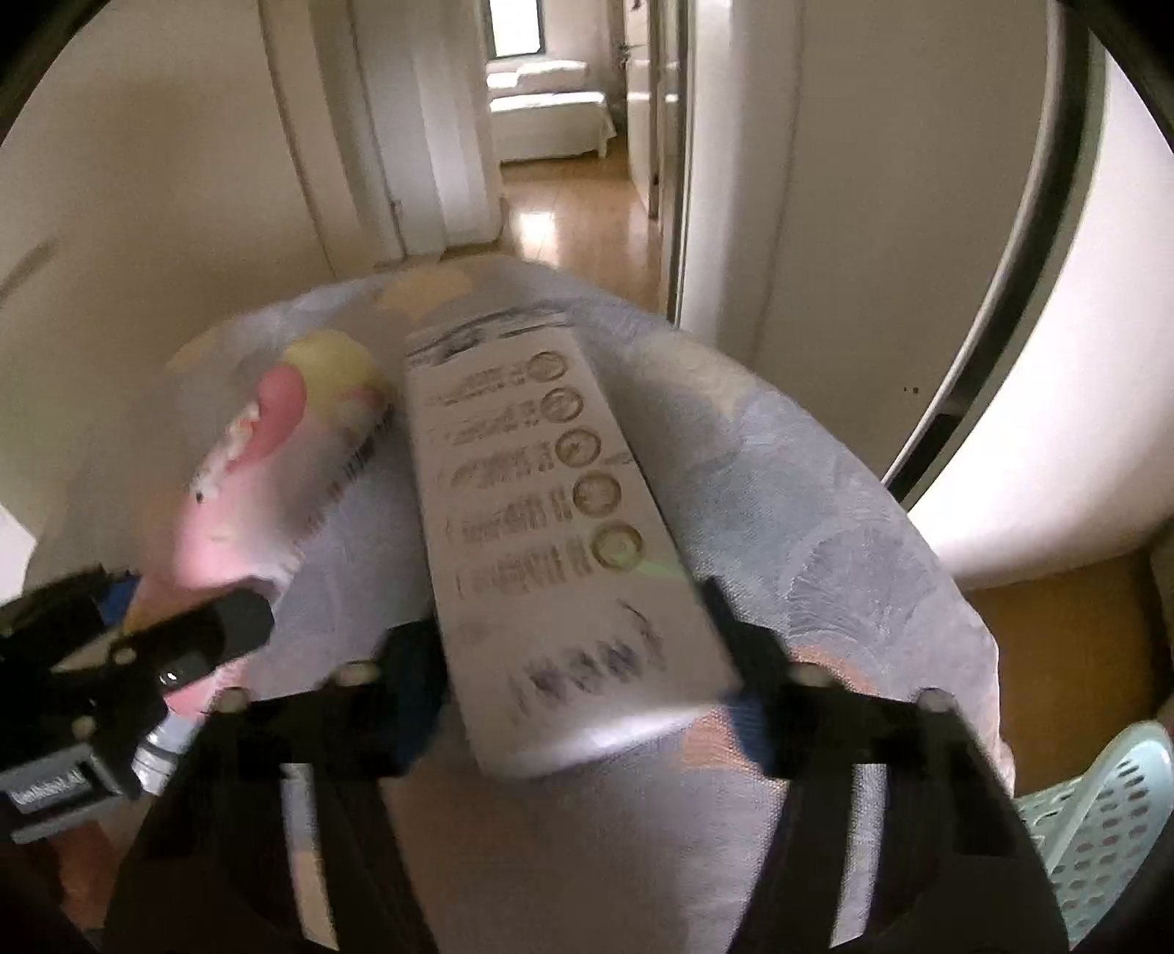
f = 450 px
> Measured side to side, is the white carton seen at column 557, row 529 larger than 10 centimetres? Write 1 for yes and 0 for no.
0
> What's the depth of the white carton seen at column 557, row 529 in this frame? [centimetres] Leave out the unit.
10.2
